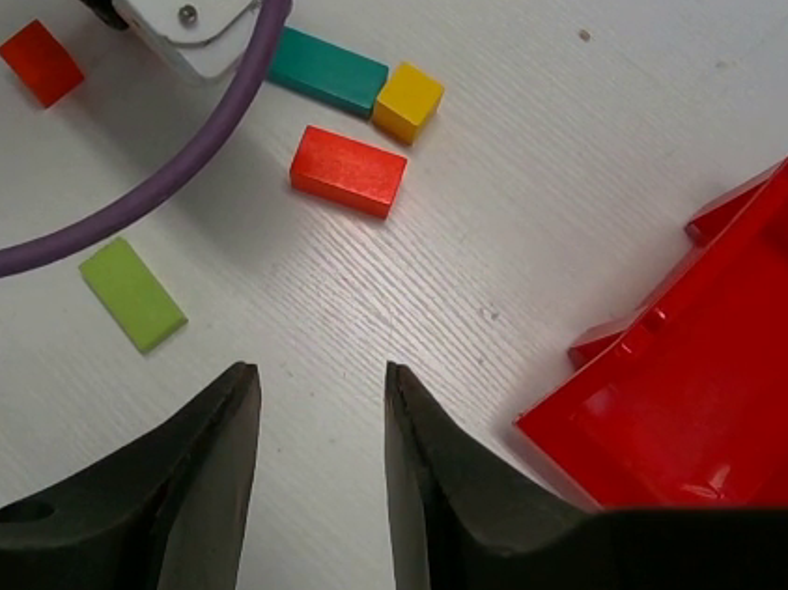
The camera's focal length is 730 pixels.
Prompt: Select false or true: in the wrist camera view, the gripper is to the left of the green bar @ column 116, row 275.
(1) false (2) true
Response: 1

Prompt: Reading the photo row by row from the bottom, which of the short red block @ column 34, row 55 or the green bar would you reach first?
(1) the green bar (2) the short red block
Response: 1

Prompt: If the photo is trimmed a little at a time from the top, which of the short red block @ column 34, row 55 or the green bar gets cut off first?
(1) the green bar (2) the short red block
Response: 2

Prompt: If the image centre were the origin and the x-axis pointed left, would the green bar's x value be positive or negative?
(1) negative (2) positive
Response: 2

